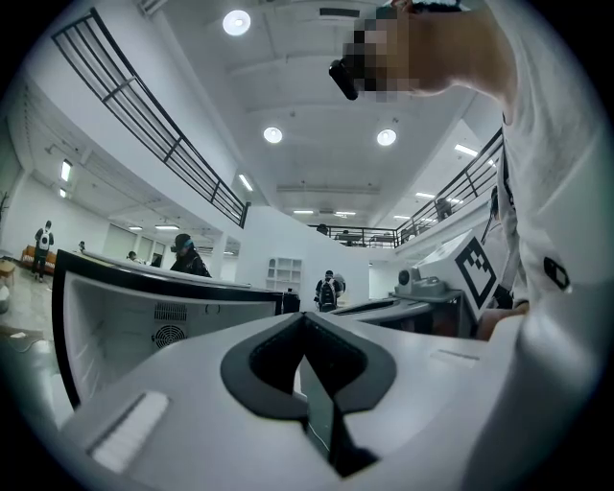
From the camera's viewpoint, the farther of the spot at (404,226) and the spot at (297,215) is the spot at (297,215).
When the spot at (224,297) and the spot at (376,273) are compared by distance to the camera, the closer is the spot at (224,297).
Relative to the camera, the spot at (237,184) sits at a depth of 18.2 feet.
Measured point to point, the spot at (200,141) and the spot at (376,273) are 24.6 feet apart.
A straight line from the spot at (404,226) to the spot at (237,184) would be 25.8 feet long.
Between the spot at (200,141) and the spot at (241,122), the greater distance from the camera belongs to the spot at (241,122).
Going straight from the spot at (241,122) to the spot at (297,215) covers 19.6 feet.
